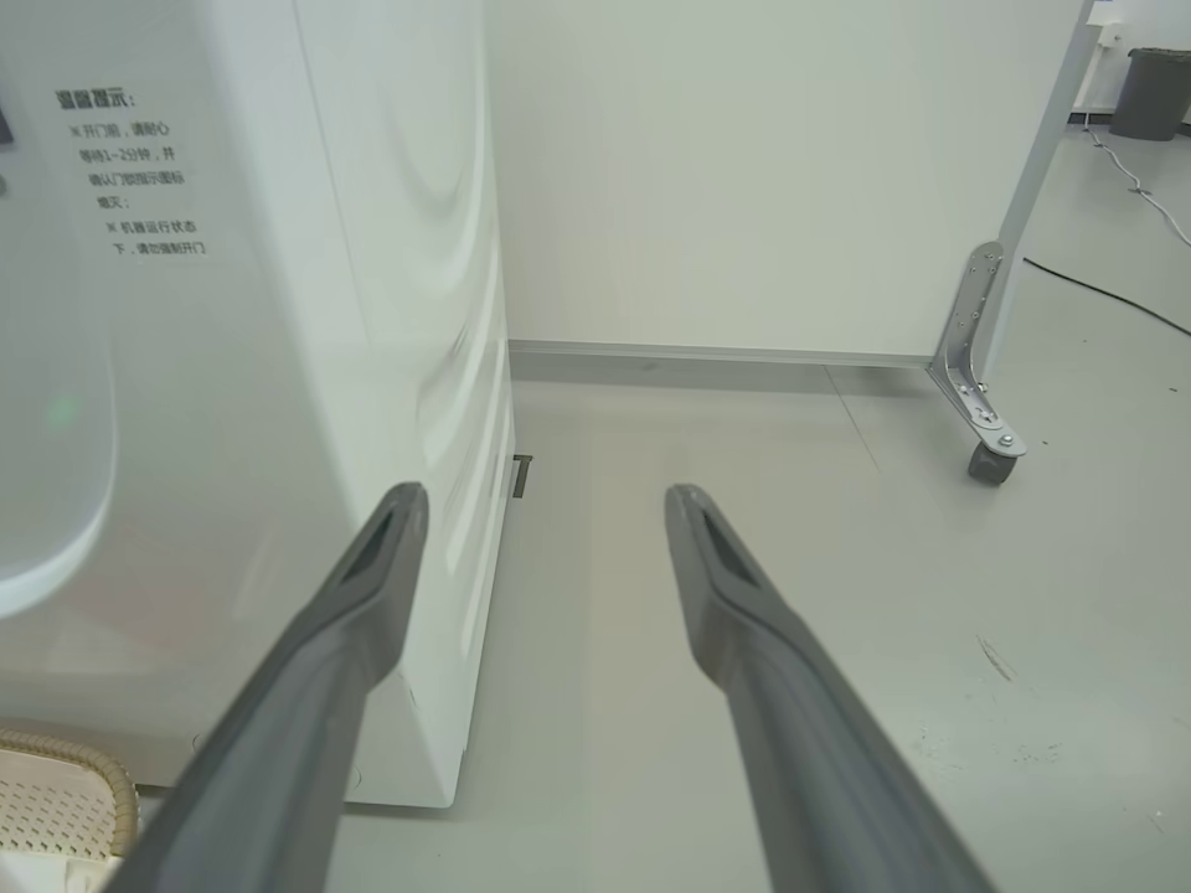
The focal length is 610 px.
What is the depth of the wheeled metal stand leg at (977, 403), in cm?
70.4
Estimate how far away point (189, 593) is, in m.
0.272
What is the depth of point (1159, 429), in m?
0.738
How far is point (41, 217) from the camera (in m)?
0.186
